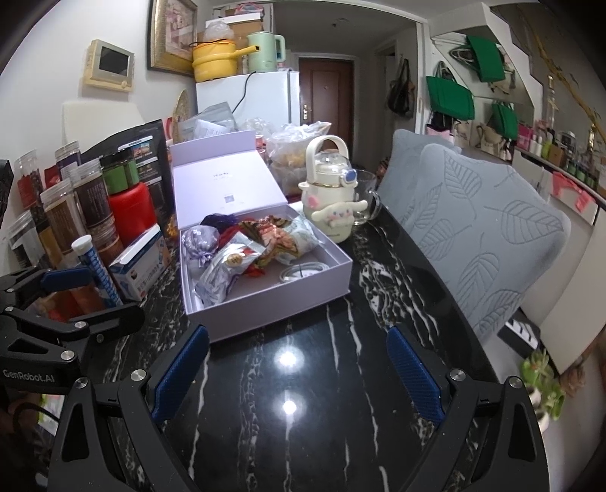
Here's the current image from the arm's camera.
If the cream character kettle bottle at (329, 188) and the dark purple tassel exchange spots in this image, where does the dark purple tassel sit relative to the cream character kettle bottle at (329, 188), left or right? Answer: right
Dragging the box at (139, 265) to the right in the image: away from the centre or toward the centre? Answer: toward the centre
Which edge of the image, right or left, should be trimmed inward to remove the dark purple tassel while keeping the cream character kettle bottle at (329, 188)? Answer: left
